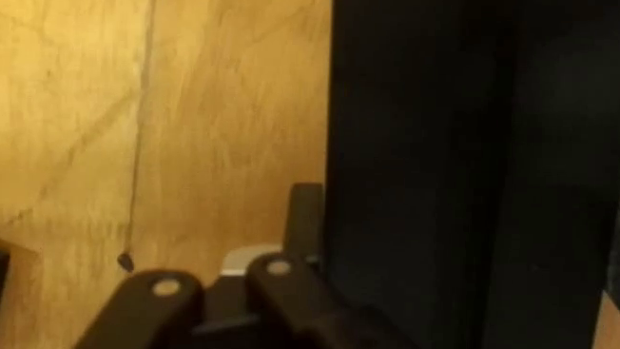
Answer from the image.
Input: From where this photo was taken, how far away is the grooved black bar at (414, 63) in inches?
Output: 5.1
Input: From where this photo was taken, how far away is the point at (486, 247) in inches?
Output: 5.7
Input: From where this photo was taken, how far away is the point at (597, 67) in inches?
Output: 5.0
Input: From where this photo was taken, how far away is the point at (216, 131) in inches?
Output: 8.0
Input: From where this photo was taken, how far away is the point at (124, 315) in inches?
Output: 4.3
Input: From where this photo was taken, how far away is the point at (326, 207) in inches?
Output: 5.6
